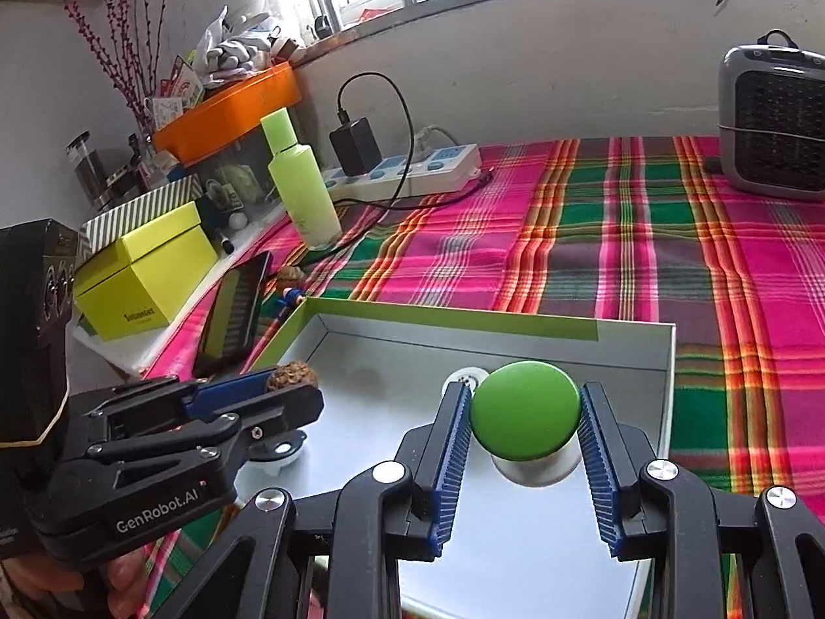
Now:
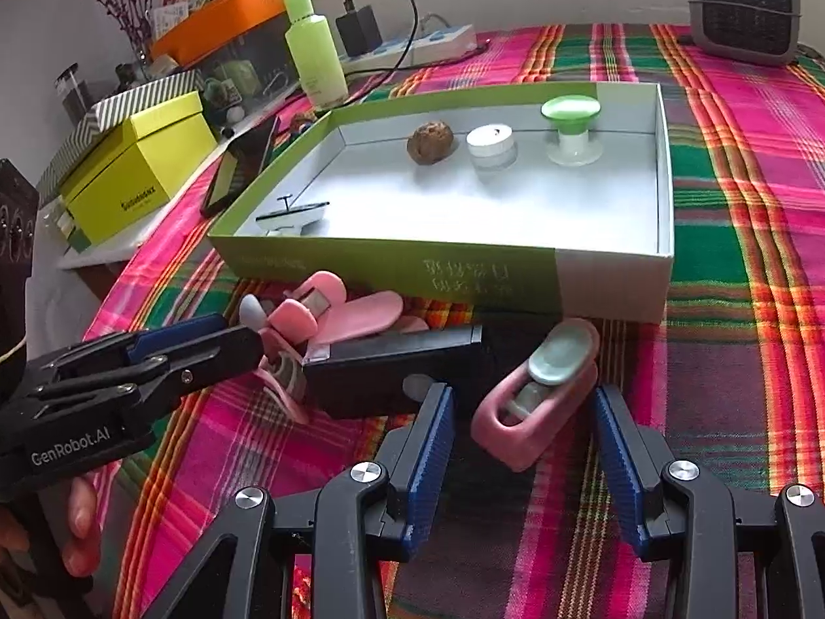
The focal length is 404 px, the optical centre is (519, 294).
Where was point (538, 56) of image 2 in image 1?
[545, 199]
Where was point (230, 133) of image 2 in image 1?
[229, 249]
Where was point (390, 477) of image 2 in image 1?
on the gripper
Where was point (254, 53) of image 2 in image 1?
[252, 158]
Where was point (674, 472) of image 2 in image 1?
on the gripper
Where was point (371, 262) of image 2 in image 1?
hidden
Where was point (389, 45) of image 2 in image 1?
[388, 165]
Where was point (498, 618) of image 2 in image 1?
out of view
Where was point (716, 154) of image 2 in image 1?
[735, 399]
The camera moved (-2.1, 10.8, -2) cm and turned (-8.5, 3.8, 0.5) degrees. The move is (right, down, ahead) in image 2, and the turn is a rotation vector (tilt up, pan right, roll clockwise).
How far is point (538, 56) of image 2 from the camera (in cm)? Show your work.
In image 1: (545, 199)
Lens distortion: too large to triangulate
Depth ≈ 37.0 cm
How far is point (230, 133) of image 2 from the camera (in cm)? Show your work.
In image 1: (229, 249)
Lens distortion: too large to triangulate
Depth ≈ 44.4 cm
